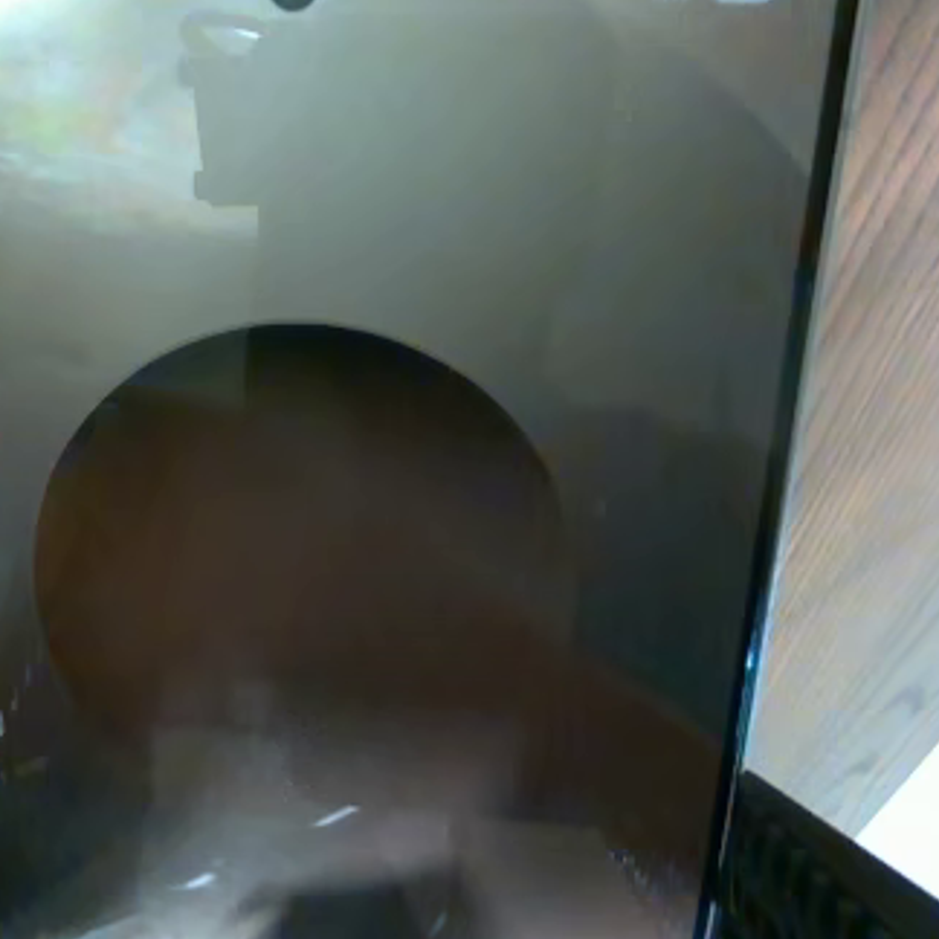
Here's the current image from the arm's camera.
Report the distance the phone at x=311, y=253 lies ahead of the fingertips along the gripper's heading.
Roughly 0.7 centimeters.
